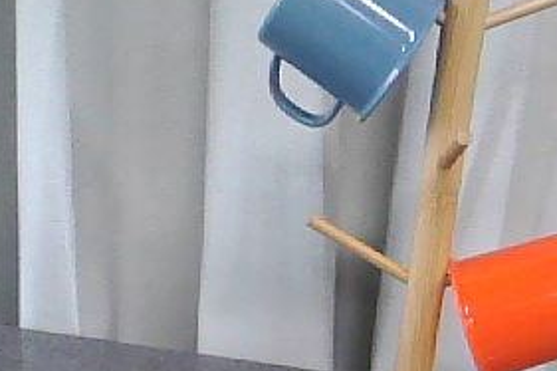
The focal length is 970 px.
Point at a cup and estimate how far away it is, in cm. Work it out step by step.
Location: (351, 18)
Endpoints: (278, 0), (396, 76)
Size in the image = √((396 - 278)² + (76 - 0)²) = 140 px
Physical size ≈ 6.7 cm
Depth = focal length × physical size / size in the image = 970 × 6.7 / 140 = 46.4 cm
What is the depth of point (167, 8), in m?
0.668
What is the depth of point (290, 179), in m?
0.675
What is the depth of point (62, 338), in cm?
72.4
